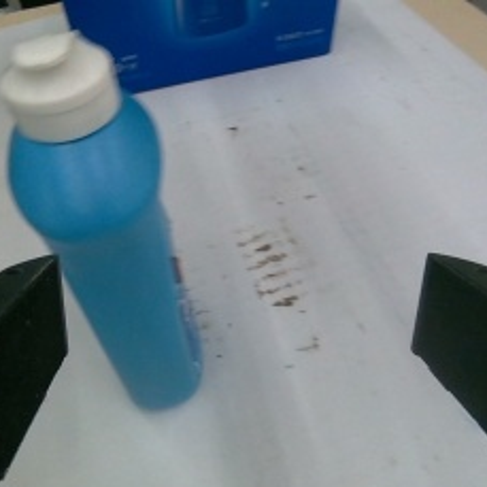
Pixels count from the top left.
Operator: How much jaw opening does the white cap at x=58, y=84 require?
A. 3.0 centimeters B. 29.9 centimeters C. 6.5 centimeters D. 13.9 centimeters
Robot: A
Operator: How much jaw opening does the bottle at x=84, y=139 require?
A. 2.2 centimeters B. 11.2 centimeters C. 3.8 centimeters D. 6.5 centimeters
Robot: C
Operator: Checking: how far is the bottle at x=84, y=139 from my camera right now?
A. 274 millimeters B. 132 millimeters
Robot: B
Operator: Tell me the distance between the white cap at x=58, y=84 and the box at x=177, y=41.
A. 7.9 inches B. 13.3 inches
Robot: B
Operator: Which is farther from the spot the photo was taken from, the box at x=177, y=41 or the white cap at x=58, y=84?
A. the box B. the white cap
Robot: A
